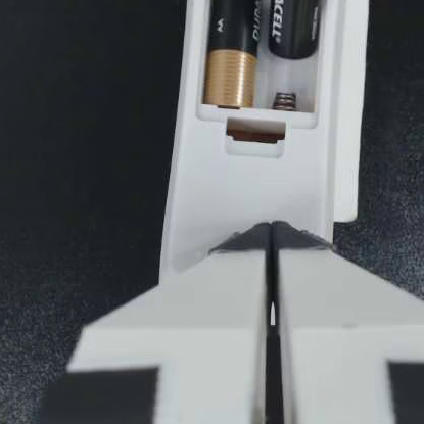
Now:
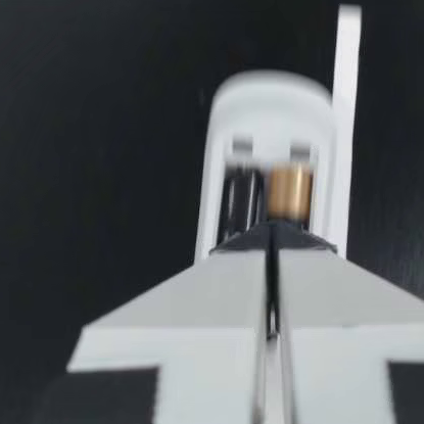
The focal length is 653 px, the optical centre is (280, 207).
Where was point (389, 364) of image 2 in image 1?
on the gripper
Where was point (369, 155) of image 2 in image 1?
out of view
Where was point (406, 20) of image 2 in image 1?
out of view
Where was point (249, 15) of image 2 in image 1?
out of view
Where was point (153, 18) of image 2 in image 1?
out of view
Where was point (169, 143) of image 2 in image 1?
out of view
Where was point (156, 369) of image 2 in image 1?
on the gripper
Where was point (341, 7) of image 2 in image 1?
out of view
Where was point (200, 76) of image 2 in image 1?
out of view
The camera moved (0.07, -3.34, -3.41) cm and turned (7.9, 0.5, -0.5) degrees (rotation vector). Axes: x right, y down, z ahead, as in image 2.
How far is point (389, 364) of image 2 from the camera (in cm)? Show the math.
Match in image 1: it moves with the camera, so can't triangulate
Depth ≈ 6.1 cm
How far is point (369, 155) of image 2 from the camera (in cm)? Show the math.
Match in image 1: out of view, so can't triangulate
Depth ≈ 24.2 cm
